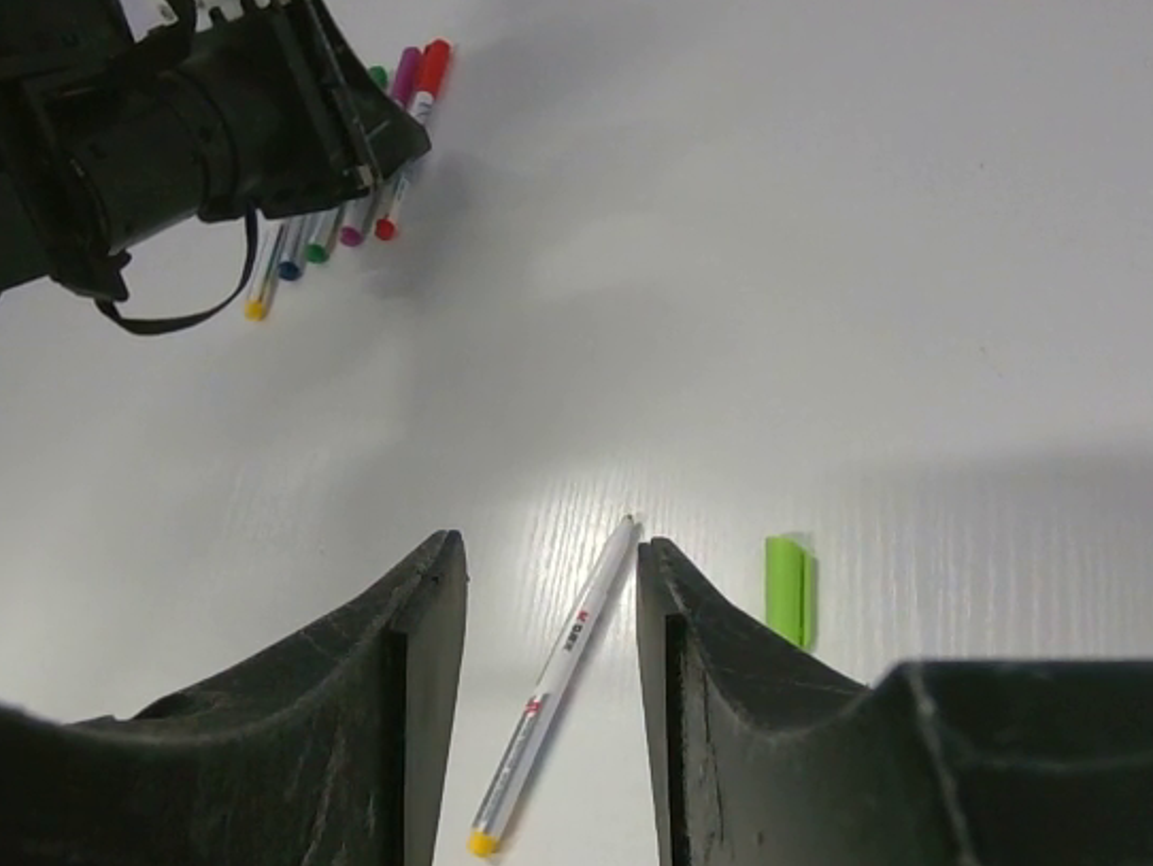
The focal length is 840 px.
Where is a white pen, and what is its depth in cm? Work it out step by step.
Position in the image: (517, 760)
Edges: (476, 854), (628, 515)
Size in pixels = √((628 - 476)² + (854 - 515)²) = 372 px
Physical size ≈ 13.0 cm
Depth = focal length × physical size / size in pixels = 840 × 13.0 / 372 = 29.4 cm
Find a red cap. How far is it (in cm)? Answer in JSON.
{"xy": [432, 69], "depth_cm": 49.5}
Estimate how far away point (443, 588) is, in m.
0.13
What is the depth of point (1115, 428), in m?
0.26
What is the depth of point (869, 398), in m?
0.30
